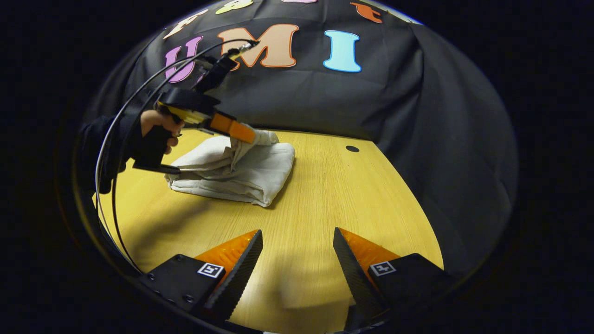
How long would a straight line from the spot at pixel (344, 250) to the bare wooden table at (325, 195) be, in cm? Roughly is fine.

about 22 centimeters

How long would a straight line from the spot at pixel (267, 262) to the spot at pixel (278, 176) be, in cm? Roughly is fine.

about 19 centimeters

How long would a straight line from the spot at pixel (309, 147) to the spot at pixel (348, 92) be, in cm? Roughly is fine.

about 32 centimeters

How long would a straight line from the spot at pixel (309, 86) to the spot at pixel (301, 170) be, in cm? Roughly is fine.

about 40 centimeters

